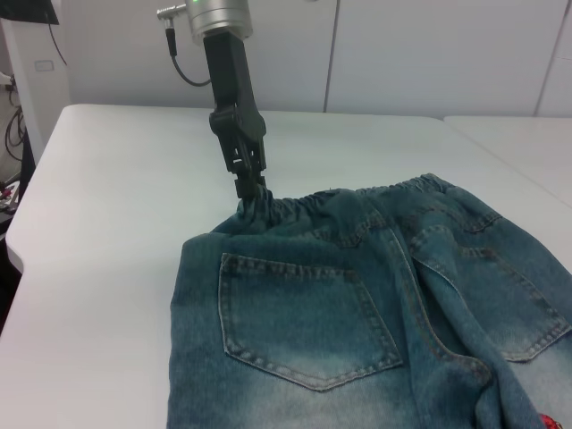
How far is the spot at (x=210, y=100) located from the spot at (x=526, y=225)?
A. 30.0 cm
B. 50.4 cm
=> B.
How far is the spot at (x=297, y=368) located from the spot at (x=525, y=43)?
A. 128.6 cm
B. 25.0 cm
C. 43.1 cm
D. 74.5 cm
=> D.
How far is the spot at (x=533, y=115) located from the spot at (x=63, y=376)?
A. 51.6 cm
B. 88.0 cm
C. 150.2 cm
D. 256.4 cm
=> B.
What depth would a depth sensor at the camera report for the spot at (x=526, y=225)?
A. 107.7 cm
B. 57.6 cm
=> B.
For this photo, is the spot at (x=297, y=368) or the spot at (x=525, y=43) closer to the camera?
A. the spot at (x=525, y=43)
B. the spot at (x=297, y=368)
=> B.
